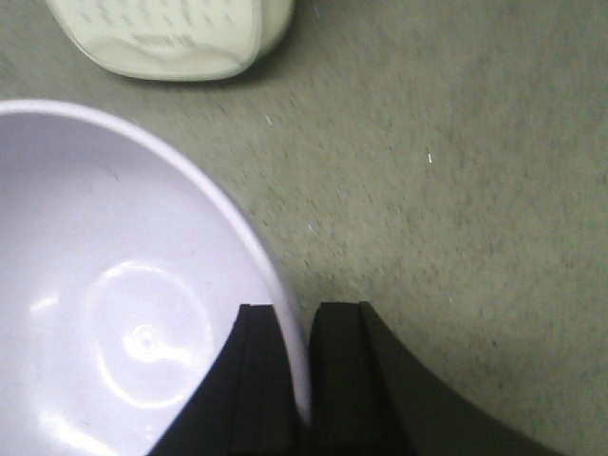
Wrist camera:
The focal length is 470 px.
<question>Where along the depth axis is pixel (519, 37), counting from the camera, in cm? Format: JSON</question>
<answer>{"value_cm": 46.1}</answer>
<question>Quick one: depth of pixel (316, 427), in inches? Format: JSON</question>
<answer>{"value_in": 3.0}</answer>
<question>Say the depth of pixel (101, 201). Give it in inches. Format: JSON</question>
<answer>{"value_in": 5.6}</answer>
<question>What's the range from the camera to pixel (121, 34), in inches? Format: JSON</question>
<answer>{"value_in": 14.1}</answer>
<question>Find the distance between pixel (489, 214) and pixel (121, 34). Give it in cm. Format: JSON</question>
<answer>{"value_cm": 31.0}</answer>
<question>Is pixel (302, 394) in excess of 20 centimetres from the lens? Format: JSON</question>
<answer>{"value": false}</answer>
